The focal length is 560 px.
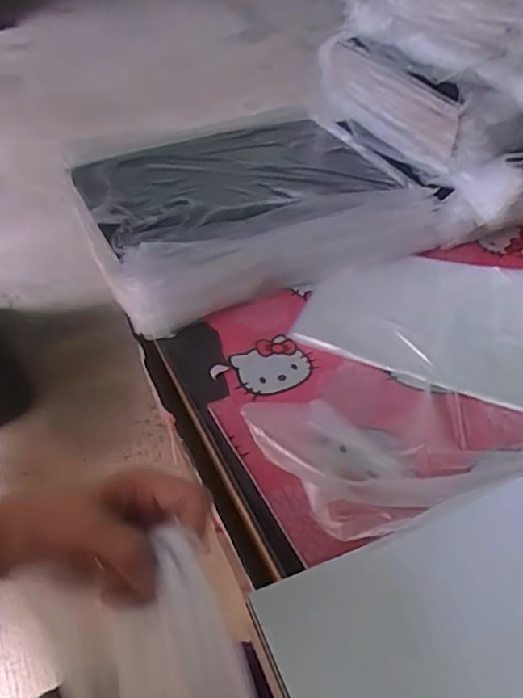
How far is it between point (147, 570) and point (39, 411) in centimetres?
166.4

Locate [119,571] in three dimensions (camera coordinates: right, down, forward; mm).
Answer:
(-77, 120, 301)

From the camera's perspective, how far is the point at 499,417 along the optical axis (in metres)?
0.549

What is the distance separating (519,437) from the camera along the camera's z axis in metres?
0.531

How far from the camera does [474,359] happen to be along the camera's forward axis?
1.975ft

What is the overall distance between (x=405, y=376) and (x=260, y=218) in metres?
0.233

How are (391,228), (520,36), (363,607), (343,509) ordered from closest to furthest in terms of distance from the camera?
(363,607) < (343,509) < (520,36) < (391,228)

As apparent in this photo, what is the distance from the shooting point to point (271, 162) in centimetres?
76.2

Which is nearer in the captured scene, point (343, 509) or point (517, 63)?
point (343, 509)

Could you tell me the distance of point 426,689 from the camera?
39.7 cm

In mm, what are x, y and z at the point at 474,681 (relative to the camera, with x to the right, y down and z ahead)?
(152, 236, 395)

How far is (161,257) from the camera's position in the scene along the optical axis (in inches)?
22.44

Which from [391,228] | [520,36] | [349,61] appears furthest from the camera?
[349,61]

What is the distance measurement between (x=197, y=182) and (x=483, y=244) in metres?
0.397

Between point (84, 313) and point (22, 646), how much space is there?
1060mm

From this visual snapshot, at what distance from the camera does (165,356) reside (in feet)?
1.917

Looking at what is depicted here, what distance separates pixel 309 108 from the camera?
2.923 ft

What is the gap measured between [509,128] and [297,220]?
0.268 metres

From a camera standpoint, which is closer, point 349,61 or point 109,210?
point 109,210

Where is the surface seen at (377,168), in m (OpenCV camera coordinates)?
(0.158, -0.247, 0.761)

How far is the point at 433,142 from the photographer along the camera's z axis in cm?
70.8

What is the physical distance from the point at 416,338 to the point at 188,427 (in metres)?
0.265

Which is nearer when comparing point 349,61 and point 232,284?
point 232,284
